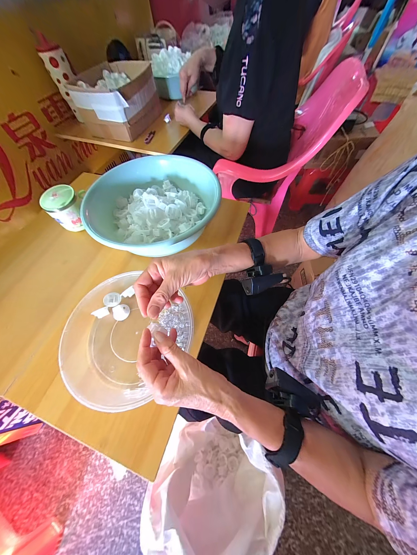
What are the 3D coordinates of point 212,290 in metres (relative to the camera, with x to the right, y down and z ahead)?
(0.010, 0.028, 0.374)

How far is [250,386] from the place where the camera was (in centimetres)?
35.8

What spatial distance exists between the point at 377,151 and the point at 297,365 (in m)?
0.903

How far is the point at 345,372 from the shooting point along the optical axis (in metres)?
0.183

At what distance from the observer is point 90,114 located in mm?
632

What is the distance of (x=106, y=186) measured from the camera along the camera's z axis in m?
0.430

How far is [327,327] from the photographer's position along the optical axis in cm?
23.1

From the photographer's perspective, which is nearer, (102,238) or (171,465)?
(102,238)

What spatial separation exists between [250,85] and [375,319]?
2.022 feet

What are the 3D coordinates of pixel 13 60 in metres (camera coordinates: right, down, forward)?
(-0.652, -0.726, 0.585)

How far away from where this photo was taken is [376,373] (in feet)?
0.510

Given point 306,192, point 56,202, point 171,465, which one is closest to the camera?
point 56,202

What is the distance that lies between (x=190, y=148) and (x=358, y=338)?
811 mm

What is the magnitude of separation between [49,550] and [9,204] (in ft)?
3.976

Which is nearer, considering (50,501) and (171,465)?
(171,465)

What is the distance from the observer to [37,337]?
0.356 metres

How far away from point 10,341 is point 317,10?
1616 millimetres

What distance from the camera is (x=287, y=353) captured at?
12.62 inches

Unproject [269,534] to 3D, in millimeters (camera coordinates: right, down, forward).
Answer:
(136, 576, 392)

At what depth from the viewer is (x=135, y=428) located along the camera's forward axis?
0.906ft

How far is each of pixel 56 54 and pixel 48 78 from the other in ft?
0.338

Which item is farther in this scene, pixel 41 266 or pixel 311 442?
pixel 41 266

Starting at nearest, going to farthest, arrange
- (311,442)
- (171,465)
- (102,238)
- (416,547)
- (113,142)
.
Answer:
(416,547) < (311,442) < (102,238) < (171,465) < (113,142)
